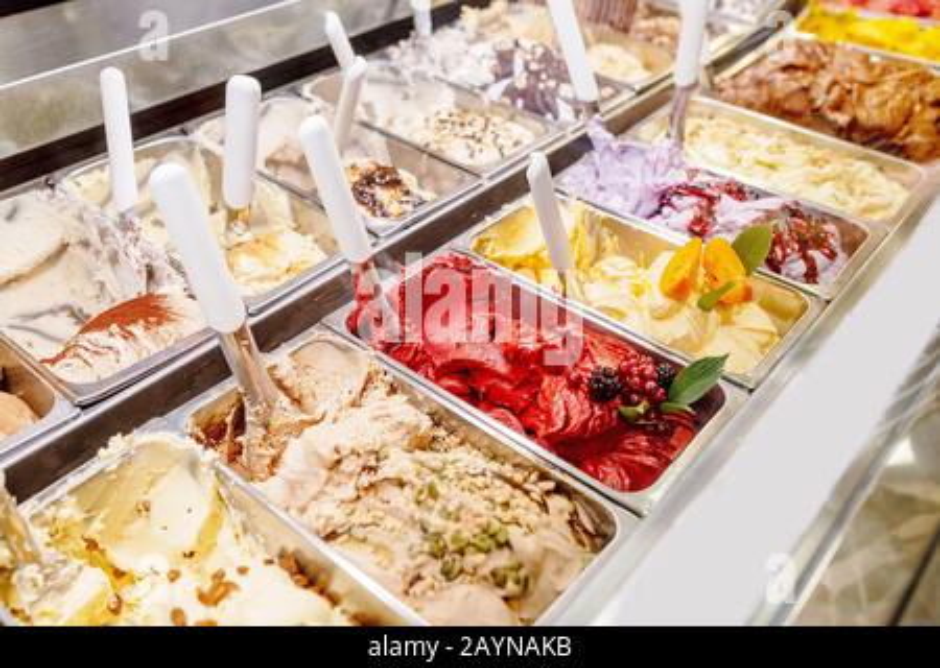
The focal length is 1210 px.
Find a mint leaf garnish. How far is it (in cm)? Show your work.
Position in the image: (696, 380)
Endpoints: (669, 401), (725, 355)
Size in the image = sqrt((725 - 669)^2 + (401 - 355)^2) = 72 px
Real size ≈ 5.2 cm
Depth = focal length * real size / size in the image = 1210 * 5.2 / 72 = 87.4 cm
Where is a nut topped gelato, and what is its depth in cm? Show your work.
Position in the image: (420, 495)
Endpoints: (274, 374), (558, 591)
Size in the image = sqrt((558 - 274)^2 + (591 - 374)^2) = 357 px
Real size ≈ 23.6 cm
Depth = focal length * real size / size in the image = 1210 * 23.6 / 357 = 80.0 cm
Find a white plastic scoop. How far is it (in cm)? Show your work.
Position in the image: (222, 314)
Endpoints: (168, 163), (268, 472)
Size in the image = sqrt((268 - 168)^2 + (472 - 163)^2) = 325 px
Real size ≈ 20.3 cm
Depth = focal length * real size / size in the image = 1210 * 20.3 / 325 = 75.6 cm
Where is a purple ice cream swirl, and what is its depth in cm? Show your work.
Position in the image: (702, 203)
Endpoints: (581, 159), (847, 257)
Size in the image = sqrt((847 - 581)^2 + (257 - 159)^2) = 283 px
Real size ≈ 25.4 cm
Depth = focal length * real size / size in the image = 1210 * 25.4 / 283 = 108.6 cm
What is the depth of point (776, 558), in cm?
64.5
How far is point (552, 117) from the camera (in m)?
1.213
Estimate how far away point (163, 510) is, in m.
0.810
